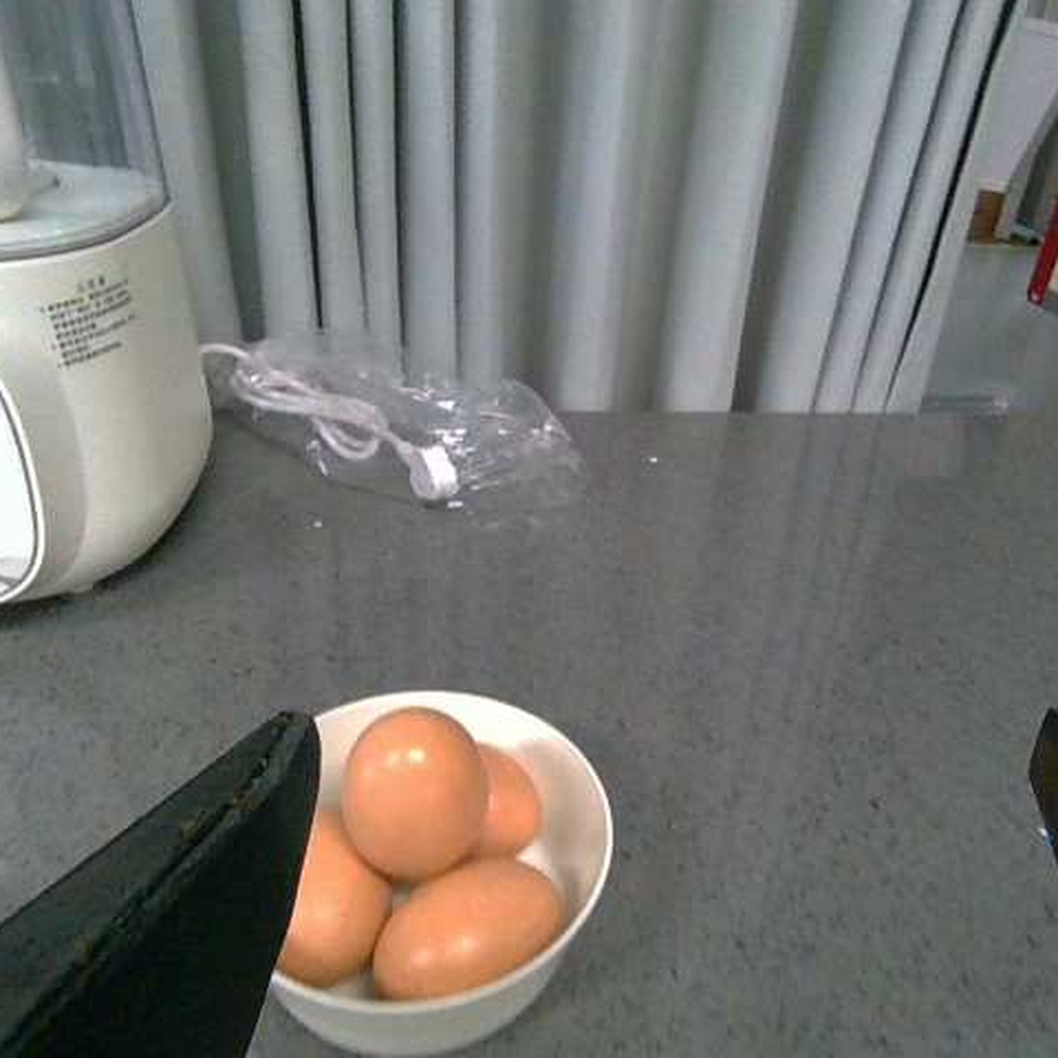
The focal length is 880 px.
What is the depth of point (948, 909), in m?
0.311
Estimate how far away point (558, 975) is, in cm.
27.8
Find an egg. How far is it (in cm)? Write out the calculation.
Position in the image: (486, 915)
Edges: (373, 971), (555, 886)
Apparent size = sqrt((555 - 373)**2 + (971 - 886)**2) = 201 px
Actual size ~ 5.6 cm
Depth = focal length * actual size / apparent size = 880 * 5.6 / 201 = 24.5 cm
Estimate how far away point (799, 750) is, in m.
0.377
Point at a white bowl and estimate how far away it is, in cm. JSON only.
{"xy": [574, 843], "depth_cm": 28.3}
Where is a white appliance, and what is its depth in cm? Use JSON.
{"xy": [45, 402], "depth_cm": 35.2}
